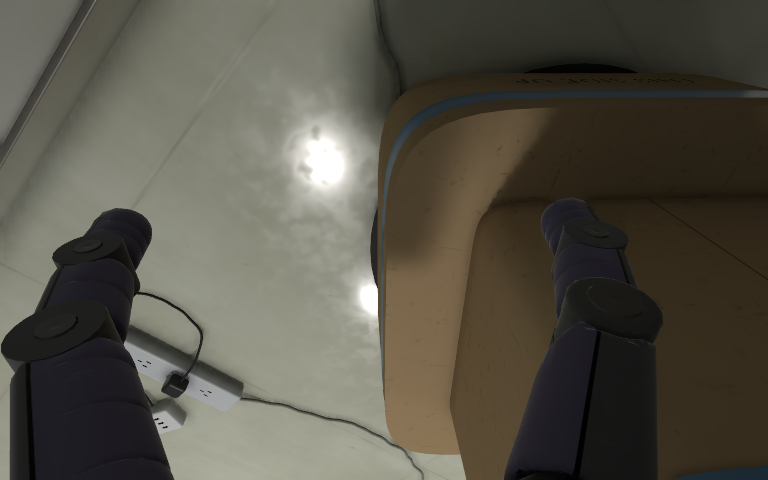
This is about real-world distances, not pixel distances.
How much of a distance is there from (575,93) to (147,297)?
0.674 metres

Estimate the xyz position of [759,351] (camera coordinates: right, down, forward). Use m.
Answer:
(0.204, 0.061, 0.214)

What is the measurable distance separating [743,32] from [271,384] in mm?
909

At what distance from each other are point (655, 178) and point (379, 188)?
29.3 cm

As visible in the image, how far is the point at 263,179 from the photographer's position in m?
0.555

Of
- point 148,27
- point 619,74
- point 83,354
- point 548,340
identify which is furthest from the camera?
point 619,74

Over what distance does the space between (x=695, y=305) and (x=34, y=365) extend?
312 millimetres

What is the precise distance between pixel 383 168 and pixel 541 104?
0.597ft

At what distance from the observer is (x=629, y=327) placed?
7.9cm

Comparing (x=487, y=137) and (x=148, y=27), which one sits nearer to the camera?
(x=487, y=137)

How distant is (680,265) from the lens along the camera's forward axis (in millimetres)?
284

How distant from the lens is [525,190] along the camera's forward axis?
367mm

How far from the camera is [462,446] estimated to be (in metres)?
0.458

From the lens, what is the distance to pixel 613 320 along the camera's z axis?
0.081m

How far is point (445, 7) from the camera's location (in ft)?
1.505

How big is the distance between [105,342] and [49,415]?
0.018 m

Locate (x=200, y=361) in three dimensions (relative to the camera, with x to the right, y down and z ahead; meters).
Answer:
(-0.340, 0.225, 0.732)

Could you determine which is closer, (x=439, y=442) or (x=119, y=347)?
(x=119, y=347)

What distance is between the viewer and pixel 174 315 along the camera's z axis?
672 millimetres

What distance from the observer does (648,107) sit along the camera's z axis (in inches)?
13.15

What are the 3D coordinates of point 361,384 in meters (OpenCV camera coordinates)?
(-0.045, 0.291, 0.794)

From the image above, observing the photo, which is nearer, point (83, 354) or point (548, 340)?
point (83, 354)

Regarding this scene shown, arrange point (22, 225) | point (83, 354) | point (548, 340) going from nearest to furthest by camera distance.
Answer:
point (83, 354) → point (548, 340) → point (22, 225)
